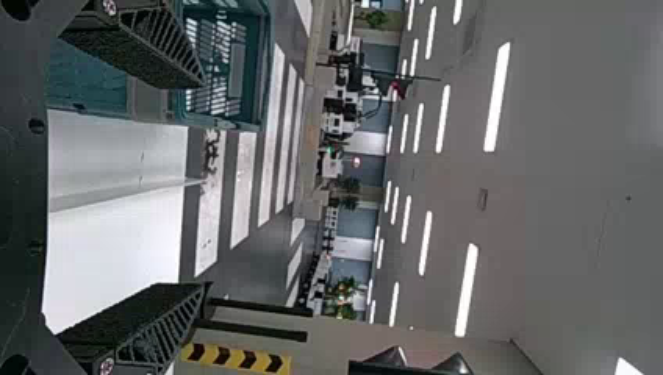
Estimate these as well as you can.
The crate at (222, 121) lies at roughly 0.4 m from the camera.
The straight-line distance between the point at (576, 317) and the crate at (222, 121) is 2.8 m.
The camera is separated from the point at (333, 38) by 8.8 m.
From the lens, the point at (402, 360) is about 1.8 m away.
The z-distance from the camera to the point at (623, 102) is 2.1 m.
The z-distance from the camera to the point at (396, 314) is 8.7 m.
